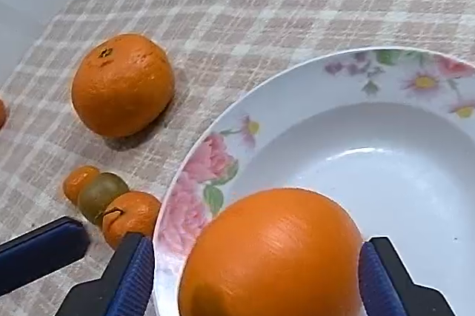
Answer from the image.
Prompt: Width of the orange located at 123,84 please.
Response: About 2.8 inches

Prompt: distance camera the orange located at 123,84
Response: About 11.1 inches

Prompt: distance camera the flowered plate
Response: About 7.8 inches

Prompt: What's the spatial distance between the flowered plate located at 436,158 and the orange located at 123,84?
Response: About 7.5 inches

